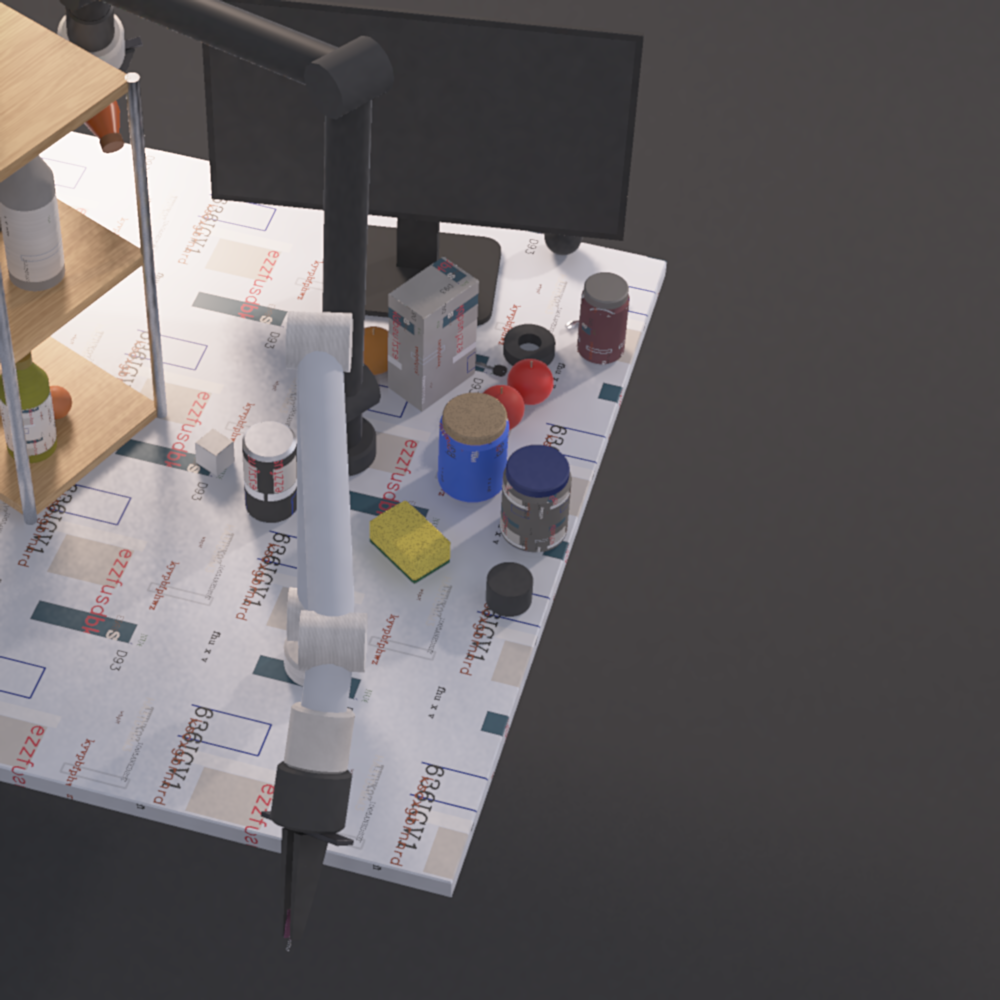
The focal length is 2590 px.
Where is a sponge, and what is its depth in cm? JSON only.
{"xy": [409, 541], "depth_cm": 313.9}
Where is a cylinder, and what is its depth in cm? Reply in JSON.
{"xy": [509, 589], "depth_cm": 309.5}
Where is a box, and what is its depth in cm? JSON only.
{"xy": [432, 333], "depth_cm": 324.3}
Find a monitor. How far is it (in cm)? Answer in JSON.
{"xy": [441, 133], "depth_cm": 330.2}
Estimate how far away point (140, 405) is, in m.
3.303
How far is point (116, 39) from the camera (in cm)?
315.7
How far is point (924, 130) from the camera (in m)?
4.714
